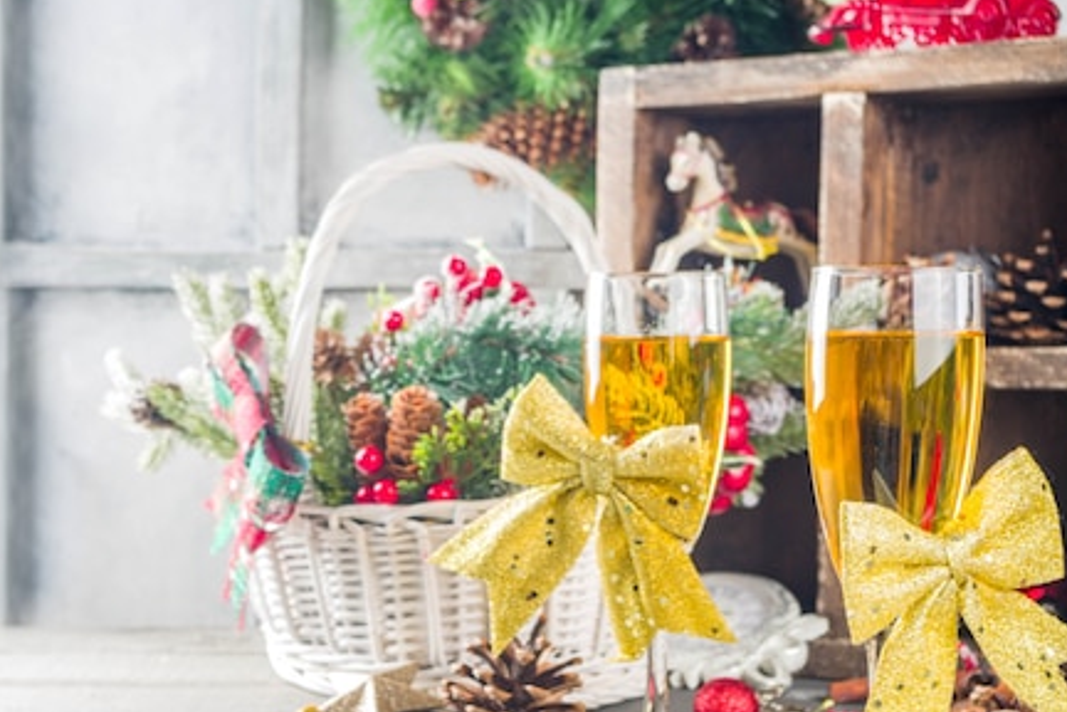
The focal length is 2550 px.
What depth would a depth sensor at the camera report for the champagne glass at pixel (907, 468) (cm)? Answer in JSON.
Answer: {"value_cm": 85.5}
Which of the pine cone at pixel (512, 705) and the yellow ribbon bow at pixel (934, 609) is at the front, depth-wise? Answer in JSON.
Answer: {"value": "yellow ribbon bow"}
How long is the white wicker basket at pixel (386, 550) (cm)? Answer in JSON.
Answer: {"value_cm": 22.3}
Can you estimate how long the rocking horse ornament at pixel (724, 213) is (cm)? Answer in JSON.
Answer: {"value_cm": 8.8}
